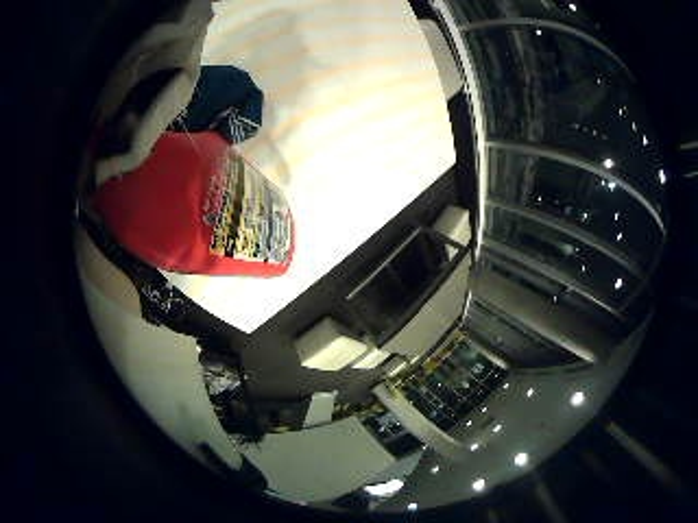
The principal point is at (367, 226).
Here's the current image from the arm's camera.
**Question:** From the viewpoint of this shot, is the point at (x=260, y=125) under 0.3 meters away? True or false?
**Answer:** true

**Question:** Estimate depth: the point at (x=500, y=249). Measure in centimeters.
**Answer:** around 241.2 centimeters

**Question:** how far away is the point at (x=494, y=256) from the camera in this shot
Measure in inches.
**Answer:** around 109.6 inches

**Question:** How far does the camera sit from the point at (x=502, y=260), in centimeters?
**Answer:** around 263.3 centimeters

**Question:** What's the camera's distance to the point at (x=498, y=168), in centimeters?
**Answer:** around 206.7 centimeters

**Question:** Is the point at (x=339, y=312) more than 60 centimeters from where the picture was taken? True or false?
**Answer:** true

